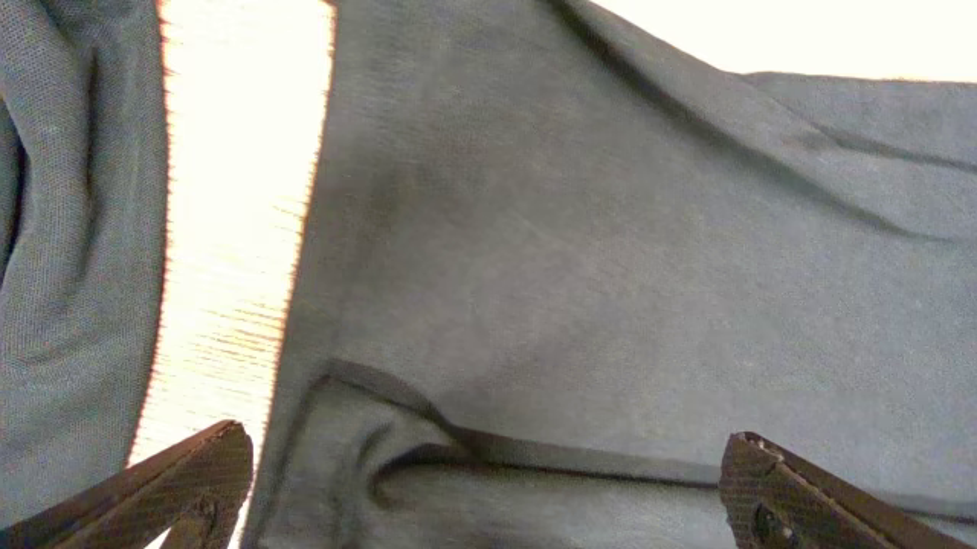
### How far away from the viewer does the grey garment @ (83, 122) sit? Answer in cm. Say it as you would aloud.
fifteen centimetres

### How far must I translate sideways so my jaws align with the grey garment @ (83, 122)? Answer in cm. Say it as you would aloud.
twelve centimetres left

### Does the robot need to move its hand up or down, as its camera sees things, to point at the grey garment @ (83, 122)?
up

